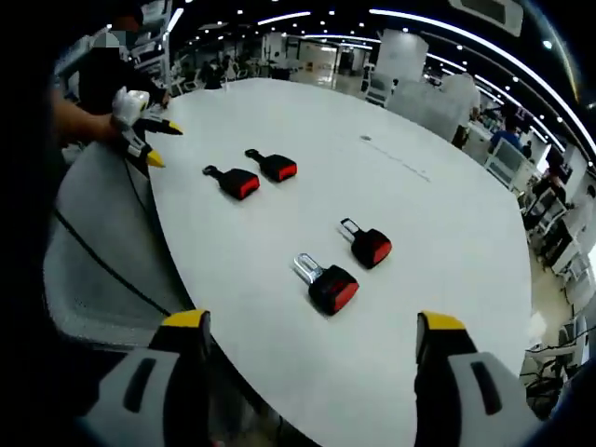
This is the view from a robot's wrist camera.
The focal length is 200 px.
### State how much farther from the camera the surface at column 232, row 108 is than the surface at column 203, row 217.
619 mm

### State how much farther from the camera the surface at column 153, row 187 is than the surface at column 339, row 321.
154 mm

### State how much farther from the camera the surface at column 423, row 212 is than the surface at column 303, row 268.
133 mm

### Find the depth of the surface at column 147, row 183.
405 mm

